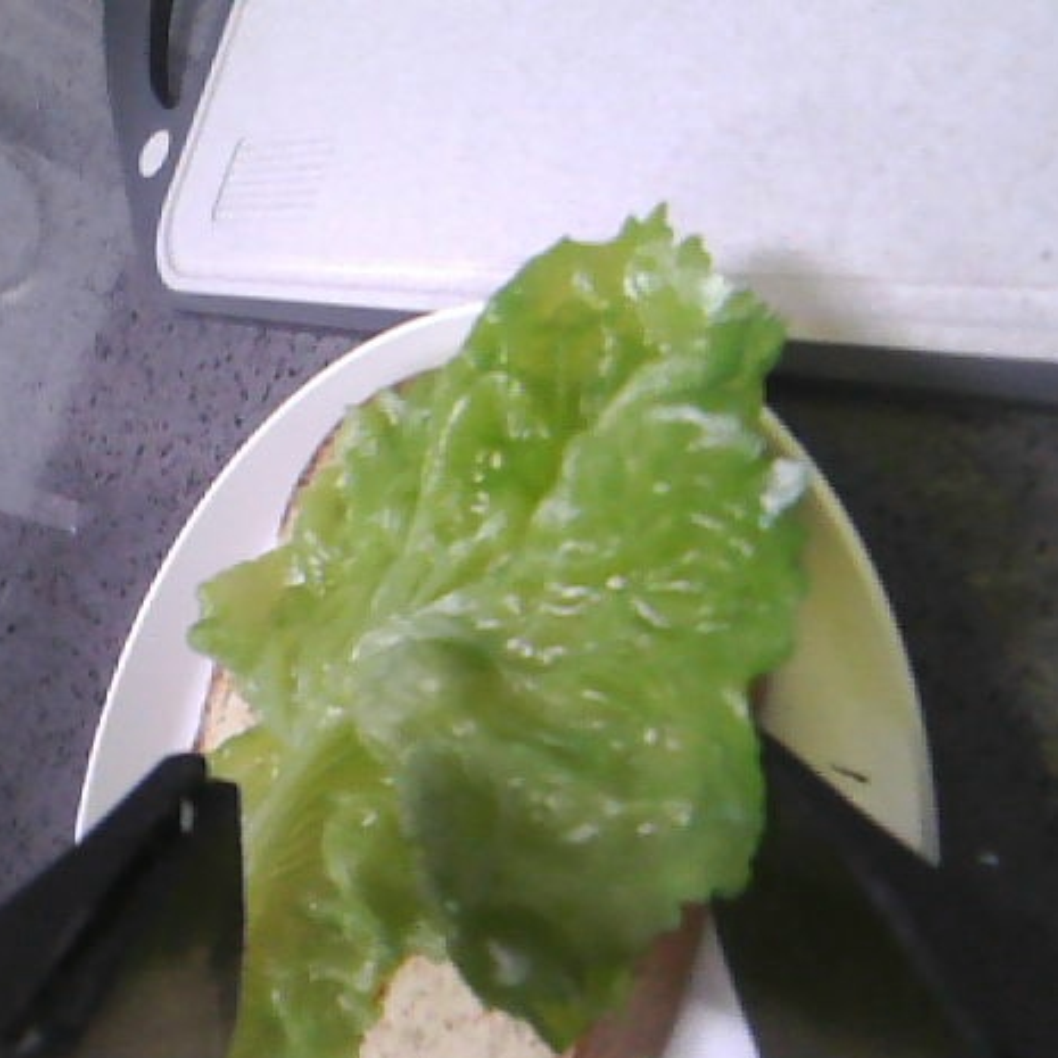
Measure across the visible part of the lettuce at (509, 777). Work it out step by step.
Physical span ≈ 8.7 cm
Endpoints: (475, 326), (528, 1023)
Apparent span = sqrt((528 - 475)^2 + (1023 - 326)^2) = 699 px
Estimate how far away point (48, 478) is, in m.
0.353
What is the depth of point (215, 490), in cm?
24.6
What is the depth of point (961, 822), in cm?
14.2
